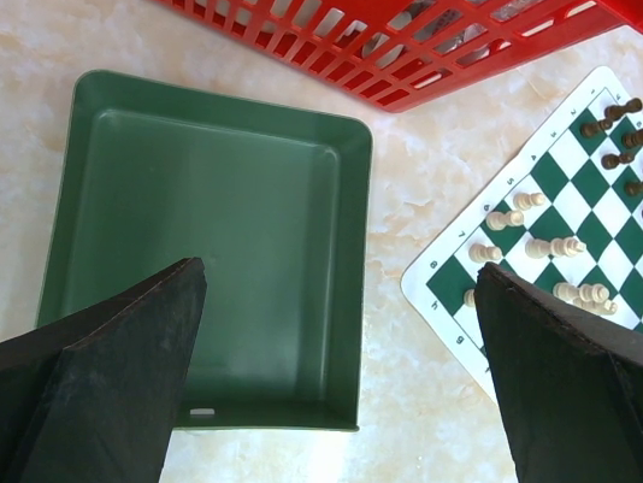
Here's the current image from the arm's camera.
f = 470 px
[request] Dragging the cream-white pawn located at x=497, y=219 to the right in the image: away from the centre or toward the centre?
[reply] Away from the centre
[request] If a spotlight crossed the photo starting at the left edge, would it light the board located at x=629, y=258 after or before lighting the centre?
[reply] After
